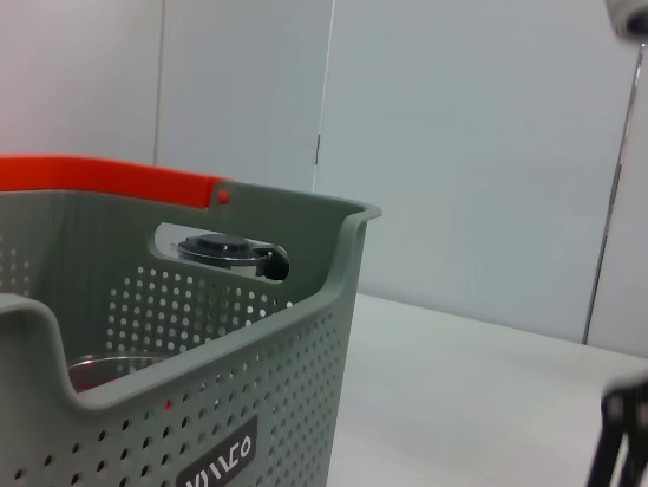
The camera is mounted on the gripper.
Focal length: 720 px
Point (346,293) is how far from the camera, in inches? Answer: approx. 15.3in
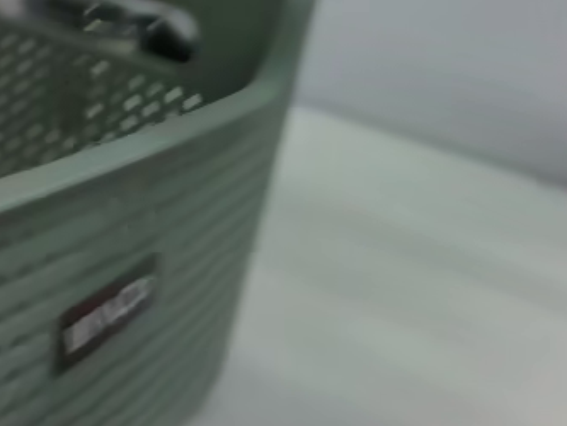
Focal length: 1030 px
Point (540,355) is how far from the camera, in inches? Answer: approx. 22.8in
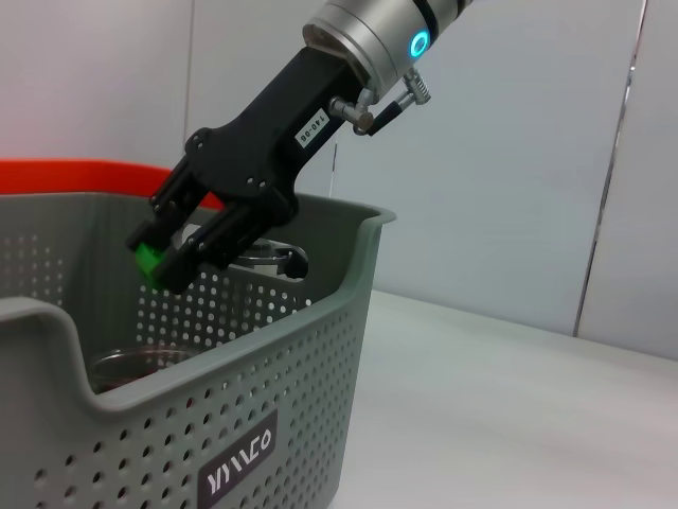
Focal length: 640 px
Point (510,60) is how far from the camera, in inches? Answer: approx. 33.5in
